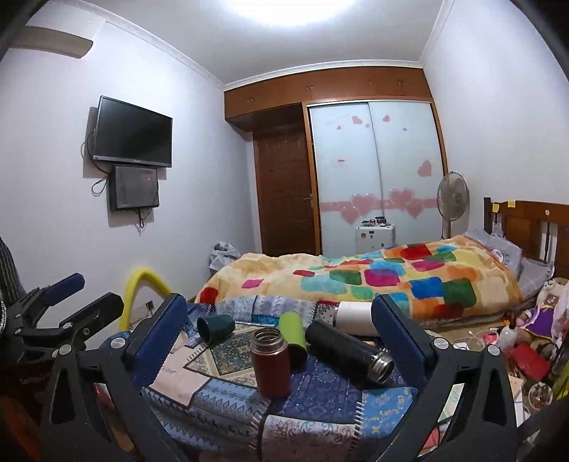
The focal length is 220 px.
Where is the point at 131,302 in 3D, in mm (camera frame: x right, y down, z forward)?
(-958, 434, 1160)

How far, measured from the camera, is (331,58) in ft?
5.99

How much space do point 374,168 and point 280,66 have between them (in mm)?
1607

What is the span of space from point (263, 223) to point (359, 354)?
2.90 meters

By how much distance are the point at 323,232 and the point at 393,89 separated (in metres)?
1.86

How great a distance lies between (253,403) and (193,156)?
2.08 metres

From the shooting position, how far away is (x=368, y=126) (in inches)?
79.05

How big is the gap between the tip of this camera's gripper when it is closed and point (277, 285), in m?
0.74

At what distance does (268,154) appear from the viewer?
9.849ft

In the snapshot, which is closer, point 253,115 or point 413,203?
point 413,203

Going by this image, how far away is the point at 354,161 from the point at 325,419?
7.502ft

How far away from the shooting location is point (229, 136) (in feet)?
8.46

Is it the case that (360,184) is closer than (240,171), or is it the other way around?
(360,184)

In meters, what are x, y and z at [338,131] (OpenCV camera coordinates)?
(0.646, -1.124, 2.127)

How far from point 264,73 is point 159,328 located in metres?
2.91

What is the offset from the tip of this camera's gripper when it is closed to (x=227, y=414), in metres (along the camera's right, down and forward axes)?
(-0.083, 0.254, 0.133)

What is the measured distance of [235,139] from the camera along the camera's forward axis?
8.935 feet

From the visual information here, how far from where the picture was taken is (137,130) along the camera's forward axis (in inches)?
45.62

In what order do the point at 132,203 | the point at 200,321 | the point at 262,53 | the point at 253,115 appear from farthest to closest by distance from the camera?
the point at 253,115
the point at 262,53
the point at 132,203
the point at 200,321

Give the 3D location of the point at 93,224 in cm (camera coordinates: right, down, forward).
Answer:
(-109.0, -6.8, 95.9)

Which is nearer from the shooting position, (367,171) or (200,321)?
(200,321)

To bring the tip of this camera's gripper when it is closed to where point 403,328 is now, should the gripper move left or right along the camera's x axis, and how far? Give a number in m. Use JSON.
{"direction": "right", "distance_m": 0.055}

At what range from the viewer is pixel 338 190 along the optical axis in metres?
2.23

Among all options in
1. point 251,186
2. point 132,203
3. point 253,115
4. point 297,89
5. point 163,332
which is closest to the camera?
point 163,332

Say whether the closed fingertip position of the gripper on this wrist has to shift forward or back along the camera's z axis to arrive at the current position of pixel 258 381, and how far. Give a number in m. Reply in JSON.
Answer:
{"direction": "forward", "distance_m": 0.173}

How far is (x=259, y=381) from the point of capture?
11.84 inches

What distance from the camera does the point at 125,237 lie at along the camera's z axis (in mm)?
1201
